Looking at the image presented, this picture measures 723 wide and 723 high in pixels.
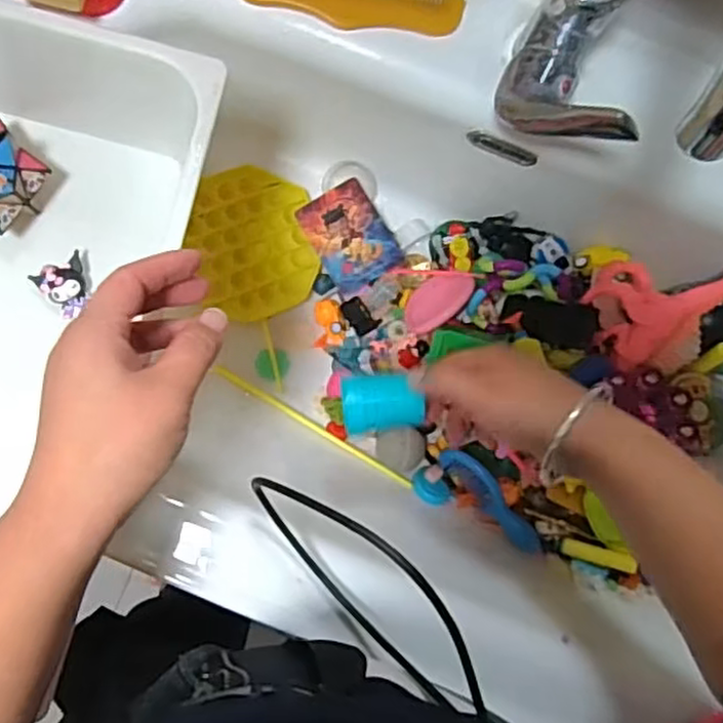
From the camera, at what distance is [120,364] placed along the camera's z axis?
0.278 metres

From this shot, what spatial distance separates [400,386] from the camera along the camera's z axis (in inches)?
17.69

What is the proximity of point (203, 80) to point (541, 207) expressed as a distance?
32.0 cm

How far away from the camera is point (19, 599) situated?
0.801 feet

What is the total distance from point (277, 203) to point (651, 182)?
11.43 inches

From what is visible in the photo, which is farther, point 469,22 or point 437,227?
point 437,227

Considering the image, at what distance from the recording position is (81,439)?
0.261m

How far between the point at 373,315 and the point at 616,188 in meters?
0.210

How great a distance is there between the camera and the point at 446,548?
578 mm

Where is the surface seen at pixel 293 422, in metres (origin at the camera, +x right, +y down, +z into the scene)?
(-0.059, 0.051, 0.600)

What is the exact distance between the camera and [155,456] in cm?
27.7

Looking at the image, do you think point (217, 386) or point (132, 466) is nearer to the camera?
point (132, 466)

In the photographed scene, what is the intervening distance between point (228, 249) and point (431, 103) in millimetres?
203

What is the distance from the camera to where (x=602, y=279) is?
58.7cm

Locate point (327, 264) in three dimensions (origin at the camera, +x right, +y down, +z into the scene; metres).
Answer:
(-0.031, -0.083, 0.609)

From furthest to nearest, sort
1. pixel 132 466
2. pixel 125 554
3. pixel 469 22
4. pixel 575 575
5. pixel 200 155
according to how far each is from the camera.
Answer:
1. pixel 575 575
2. pixel 469 22
3. pixel 125 554
4. pixel 200 155
5. pixel 132 466

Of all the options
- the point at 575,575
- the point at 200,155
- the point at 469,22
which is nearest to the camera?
the point at 200,155

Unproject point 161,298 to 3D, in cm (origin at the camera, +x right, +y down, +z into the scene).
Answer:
(-10.0, -3.1, 34.7)

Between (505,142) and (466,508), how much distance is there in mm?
286

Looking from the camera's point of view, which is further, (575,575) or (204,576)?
(575,575)

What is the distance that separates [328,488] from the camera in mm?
569

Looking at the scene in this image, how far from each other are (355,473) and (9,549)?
14.09 inches

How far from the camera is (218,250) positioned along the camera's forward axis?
60.7 cm
